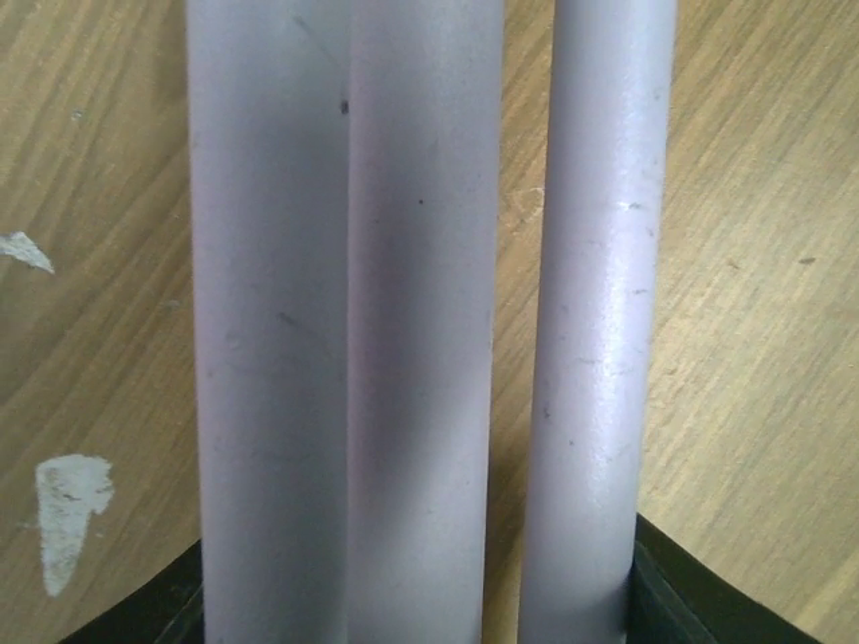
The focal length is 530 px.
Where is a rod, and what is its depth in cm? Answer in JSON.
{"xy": [612, 54], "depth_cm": 5.8}
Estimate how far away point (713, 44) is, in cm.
10.8
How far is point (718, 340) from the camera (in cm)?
11.1
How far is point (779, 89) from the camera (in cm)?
10.8
